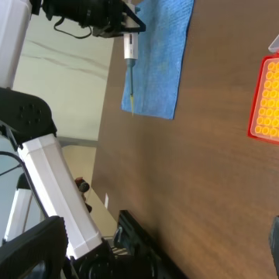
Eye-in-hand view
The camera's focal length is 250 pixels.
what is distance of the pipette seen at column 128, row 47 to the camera 61cm
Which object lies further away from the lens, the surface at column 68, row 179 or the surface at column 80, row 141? the surface at column 80, row 141
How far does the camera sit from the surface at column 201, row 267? 38cm
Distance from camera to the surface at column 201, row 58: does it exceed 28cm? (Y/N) Y
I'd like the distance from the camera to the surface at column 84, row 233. 42cm
